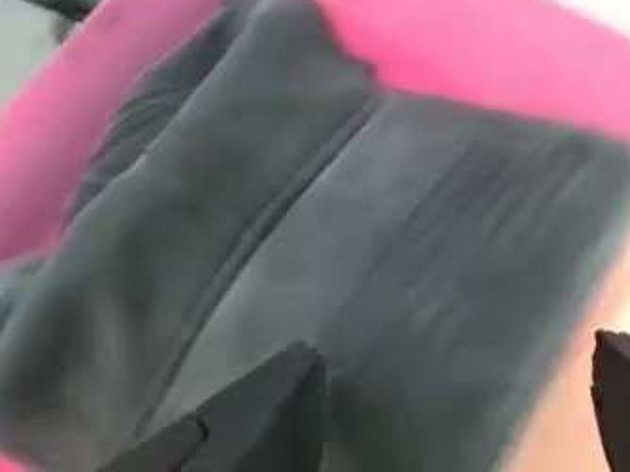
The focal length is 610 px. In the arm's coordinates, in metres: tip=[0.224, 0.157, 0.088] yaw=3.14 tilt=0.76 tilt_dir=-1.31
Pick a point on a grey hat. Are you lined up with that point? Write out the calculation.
Grey hat: pixel (317, 257)
Where the gripper would land if lowered straight down: (503, 413)
Offset right in the image: about -0.040 m
Offset up in the image: about 0.034 m
Image right, in the arm's axes = (cos(yaw), sin(yaw)) = (cos(3.14), sin(3.14)) = (-1.000, 0.002)
Image up, in the arm's axes = (-sin(yaw), cos(yaw)) = (-0.002, -1.000)
Move = offset right * image right + offset up * image up = -0.040 * (-1.000, 0.002) + 0.034 * (-0.002, -1.000) = (0.040, -0.034) m
Target = tip + move = (0.224, 0.157) + (0.040, -0.034) = (0.264, 0.123) m
Length of the move = sqrt(0.040^2 + (-0.034)^2) = 0.052 m
Lined up (within 0.02 m)? 0.052 >= 0.02, so no
